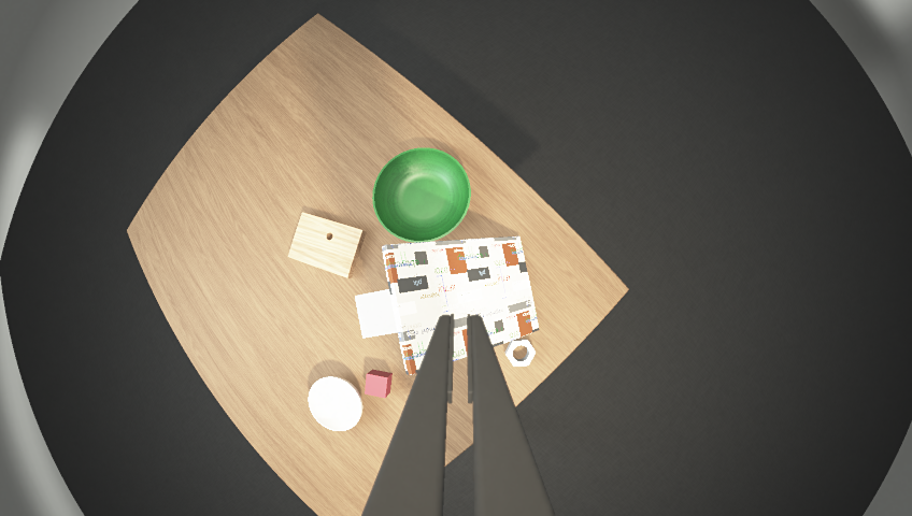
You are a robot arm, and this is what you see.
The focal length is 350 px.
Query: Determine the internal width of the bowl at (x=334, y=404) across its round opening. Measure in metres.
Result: about 0.088 m
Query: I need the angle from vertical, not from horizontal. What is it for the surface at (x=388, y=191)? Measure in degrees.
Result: about 49 degrees
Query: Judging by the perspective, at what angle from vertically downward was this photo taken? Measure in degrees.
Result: about 7 degrees
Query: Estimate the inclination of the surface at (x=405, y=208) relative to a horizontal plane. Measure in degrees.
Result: about 2 degrees
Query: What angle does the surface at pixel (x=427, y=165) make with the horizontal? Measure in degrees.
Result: about 40 degrees
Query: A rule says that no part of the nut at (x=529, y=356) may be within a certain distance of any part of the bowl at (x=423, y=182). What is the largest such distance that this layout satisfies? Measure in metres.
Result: about 0.182 m
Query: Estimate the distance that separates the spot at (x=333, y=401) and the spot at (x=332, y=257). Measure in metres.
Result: about 0.235 m
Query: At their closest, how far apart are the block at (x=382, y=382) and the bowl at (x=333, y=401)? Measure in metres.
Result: about 0.011 m
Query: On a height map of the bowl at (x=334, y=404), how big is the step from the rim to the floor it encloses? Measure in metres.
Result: about 0.027 m
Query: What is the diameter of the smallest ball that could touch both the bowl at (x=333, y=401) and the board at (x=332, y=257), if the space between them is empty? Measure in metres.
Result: about 0.155 m
